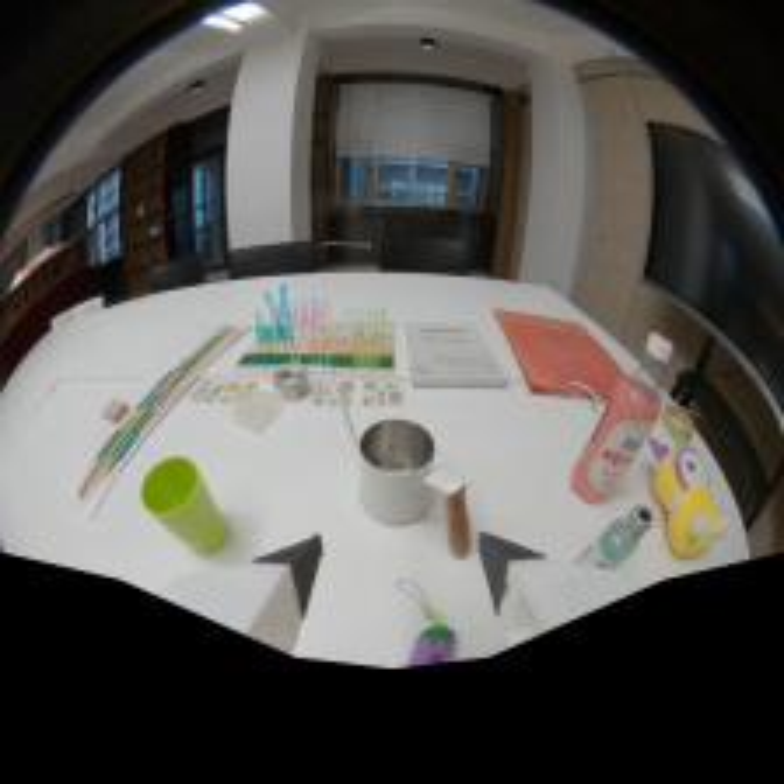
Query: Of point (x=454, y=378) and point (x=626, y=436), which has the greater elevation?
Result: Point (x=626, y=436).
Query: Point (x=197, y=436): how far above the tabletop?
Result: 0.0 centimeters.
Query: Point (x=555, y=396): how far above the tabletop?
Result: 0.0 centimeters.
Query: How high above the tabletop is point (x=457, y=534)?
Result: 4.0 centimeters.
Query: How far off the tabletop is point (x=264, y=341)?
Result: 1.8 centimeters.
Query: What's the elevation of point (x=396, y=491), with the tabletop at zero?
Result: 6.3 centimeters.
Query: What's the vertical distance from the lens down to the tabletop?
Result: 29.3 centimeters.
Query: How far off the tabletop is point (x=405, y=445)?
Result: 5.2 centimeters.
